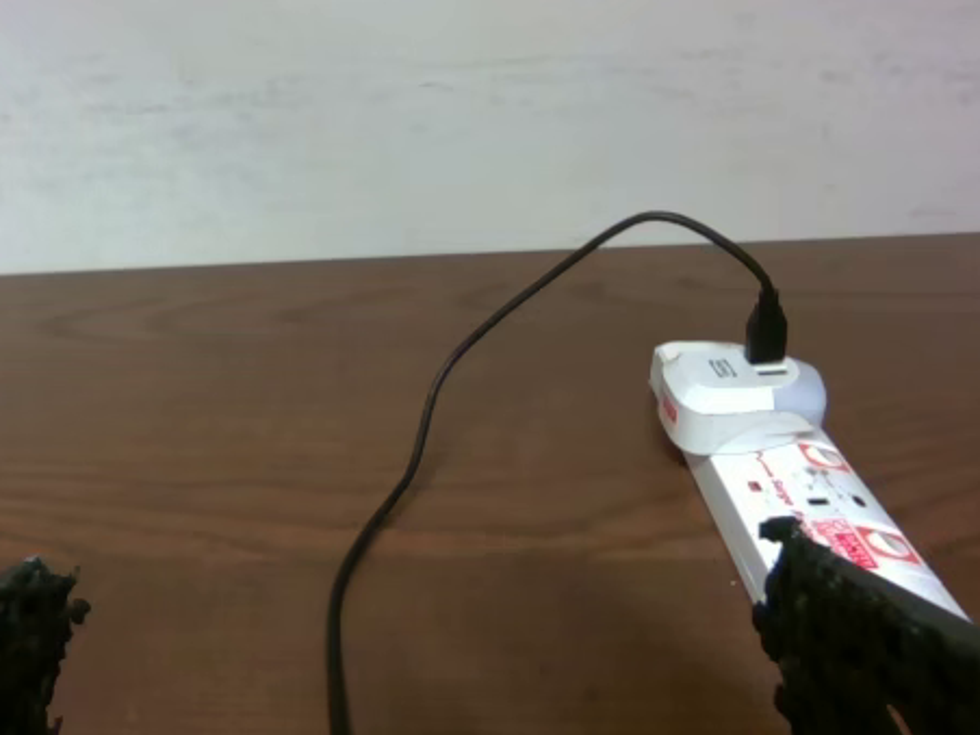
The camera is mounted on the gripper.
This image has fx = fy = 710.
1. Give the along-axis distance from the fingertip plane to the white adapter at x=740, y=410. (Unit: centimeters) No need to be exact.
21 centimeters from the fingertips.
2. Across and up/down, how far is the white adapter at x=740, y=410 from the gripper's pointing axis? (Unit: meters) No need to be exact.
Move the gripper 0.16 meters right and 0.08 meters down.
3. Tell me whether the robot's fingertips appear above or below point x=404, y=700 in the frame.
The robot's fingertips appear above point x=404, y=700 in the frame.
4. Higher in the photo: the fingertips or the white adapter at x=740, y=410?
In the photo, the white adapter at x=740, y=410 appears higher than the fingertips.
